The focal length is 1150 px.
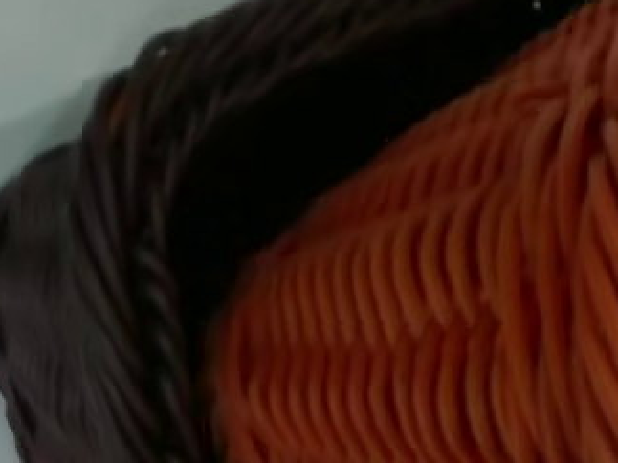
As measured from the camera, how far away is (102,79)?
0.946 ft

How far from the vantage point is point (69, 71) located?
0.282 meters

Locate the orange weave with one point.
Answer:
[574,347]

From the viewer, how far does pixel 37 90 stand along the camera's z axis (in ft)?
0.905

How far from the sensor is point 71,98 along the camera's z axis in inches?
11.15

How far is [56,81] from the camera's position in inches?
11.00
